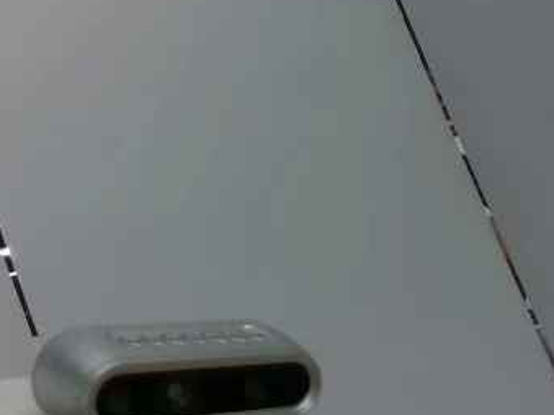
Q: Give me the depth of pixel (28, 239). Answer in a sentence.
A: It's roughly 78.3 cm from the lens.
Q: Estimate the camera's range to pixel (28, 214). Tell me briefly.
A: Looks like 78.6 cm.
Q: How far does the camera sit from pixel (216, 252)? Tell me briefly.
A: Somewhere near 81.3 cm.
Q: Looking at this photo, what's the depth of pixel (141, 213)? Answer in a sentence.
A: I'd estimate 80.6 cm.
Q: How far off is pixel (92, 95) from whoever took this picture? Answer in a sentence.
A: It's roughly 81.5 cm from the lens.
